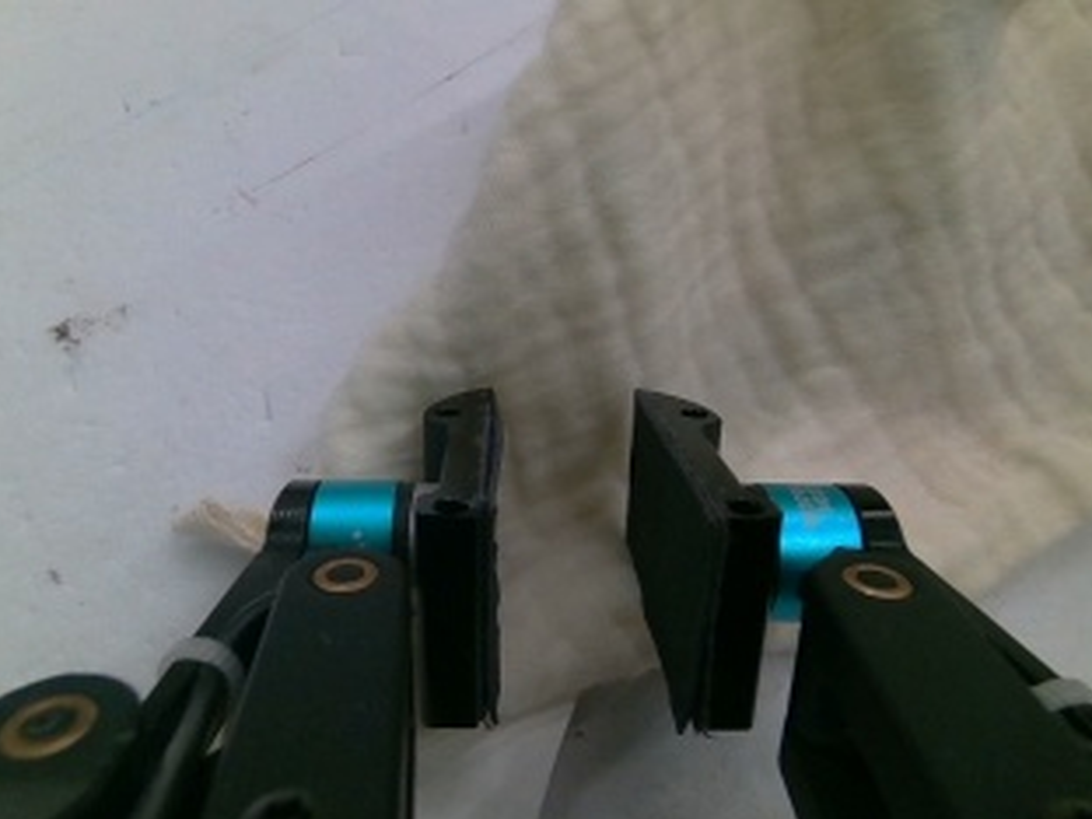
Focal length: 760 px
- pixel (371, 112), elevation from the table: 0.00 m.
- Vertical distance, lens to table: 0.11 m.
